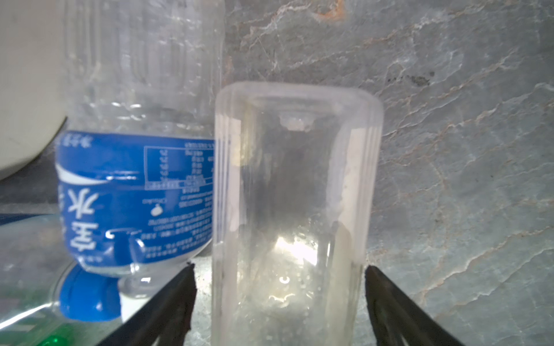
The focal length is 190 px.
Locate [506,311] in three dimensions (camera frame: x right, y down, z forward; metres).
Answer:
(0.148, 0.089, 0.127)

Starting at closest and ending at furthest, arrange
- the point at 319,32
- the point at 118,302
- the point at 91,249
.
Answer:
the point at 91,249 < the point at 118,302 < the point at 319,32

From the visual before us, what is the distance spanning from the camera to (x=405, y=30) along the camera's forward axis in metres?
0.118

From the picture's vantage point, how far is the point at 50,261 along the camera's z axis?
14.0 centimetres

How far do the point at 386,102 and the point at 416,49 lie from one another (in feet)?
0.112

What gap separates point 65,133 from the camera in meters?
0.071

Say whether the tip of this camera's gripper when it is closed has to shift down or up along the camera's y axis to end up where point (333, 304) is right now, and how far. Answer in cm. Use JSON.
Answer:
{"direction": "down", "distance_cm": 3.7}

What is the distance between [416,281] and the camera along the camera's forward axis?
0.420 feet

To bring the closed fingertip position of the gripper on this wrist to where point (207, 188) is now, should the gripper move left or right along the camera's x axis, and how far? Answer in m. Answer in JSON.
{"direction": "left", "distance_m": 0.031}

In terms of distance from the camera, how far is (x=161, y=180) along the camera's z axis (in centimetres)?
7.3

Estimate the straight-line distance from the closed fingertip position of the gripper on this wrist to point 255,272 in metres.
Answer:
0.043

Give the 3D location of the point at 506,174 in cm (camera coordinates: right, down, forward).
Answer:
(14.1, 0.4, 12.1)

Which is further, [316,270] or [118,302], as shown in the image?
[316,270]

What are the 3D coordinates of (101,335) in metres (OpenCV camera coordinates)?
(-0.131, 0.117, 0.143)

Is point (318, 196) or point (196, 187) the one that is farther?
point (318, 196)

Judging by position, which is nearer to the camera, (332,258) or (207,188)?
(207,188)

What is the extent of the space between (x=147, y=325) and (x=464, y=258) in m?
0.174

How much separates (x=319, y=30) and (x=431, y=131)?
91 millimetres

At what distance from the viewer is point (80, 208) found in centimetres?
6.8

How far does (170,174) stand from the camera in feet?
0.243

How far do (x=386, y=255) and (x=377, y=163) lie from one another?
0.058 metres

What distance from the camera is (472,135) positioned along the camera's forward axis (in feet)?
0.394

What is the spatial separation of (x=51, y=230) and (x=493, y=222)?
299mm

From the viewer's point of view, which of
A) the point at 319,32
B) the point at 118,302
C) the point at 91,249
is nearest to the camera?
the point at 91,249

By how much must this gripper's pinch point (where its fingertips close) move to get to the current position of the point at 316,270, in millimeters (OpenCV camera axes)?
(25, 15, 35)

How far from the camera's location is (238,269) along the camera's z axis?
0.129 meters

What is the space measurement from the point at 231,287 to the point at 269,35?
0.157 metres
